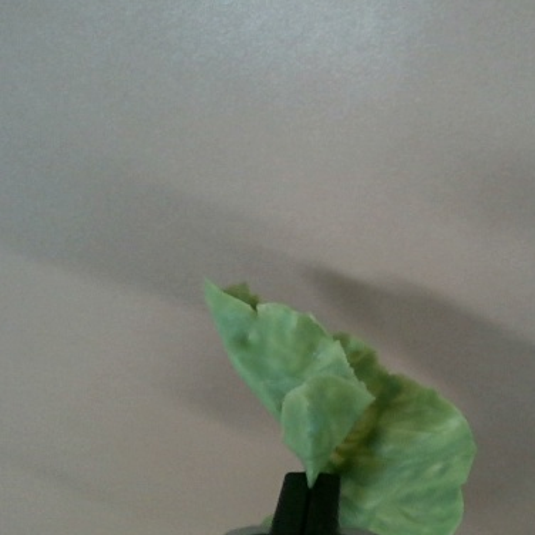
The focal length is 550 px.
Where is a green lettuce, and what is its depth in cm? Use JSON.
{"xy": [359, 421], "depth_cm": 17.0}
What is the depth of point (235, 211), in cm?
26.6
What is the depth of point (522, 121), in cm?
22.8
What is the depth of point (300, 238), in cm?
26.4
